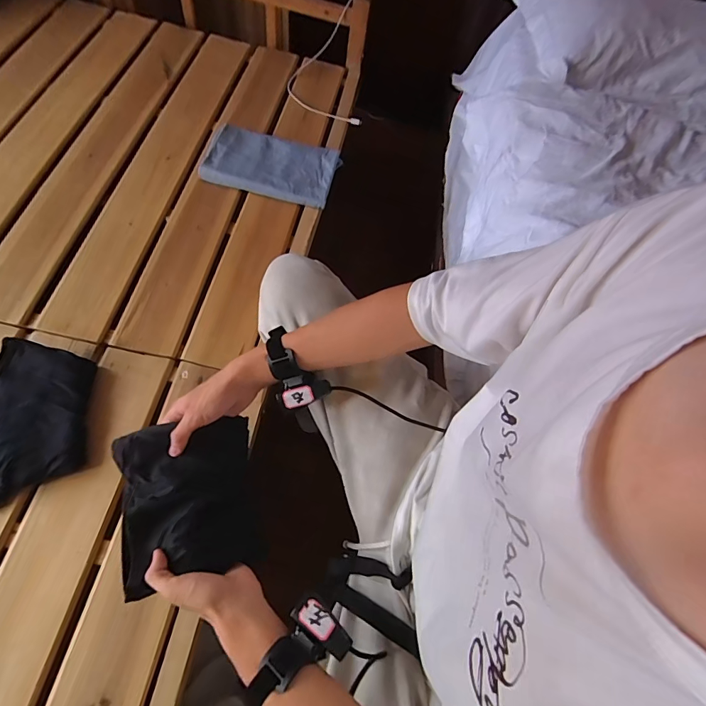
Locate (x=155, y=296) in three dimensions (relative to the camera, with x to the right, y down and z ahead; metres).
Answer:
(-0.382, -0.109, 0.779)

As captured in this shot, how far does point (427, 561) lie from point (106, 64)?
4.857 ft

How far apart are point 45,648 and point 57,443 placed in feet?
0.94

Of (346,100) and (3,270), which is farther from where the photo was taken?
(346,100)

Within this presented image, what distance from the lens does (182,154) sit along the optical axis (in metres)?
0.96

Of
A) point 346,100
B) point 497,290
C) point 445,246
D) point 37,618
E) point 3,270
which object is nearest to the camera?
point 497,290

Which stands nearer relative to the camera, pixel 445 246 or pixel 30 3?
pixel 445 246

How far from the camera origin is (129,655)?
0.57 m

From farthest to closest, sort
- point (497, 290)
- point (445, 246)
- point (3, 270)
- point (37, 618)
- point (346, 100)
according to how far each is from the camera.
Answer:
point (346, 100) → point (445, 246) → point (3, 270) → point (37, 618) → point (497, 290)

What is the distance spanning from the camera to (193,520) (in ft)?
1.68

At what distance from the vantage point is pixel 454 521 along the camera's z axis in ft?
1.35

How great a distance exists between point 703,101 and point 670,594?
5.061 ft

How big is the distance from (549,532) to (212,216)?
2.861ft

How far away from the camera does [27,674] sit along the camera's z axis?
0.56 metres

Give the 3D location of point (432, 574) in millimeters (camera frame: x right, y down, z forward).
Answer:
(80, 223, 406)

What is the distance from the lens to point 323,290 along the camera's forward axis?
0.58 m

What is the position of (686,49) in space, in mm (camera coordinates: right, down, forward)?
(926, -844, 1120)

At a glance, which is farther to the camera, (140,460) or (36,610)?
(36,610)

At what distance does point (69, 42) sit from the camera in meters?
1.17

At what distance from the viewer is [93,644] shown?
0.56m

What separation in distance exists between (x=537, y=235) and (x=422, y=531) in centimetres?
56.9

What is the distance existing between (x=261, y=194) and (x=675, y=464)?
91.6 cm

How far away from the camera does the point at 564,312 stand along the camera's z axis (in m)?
0.30
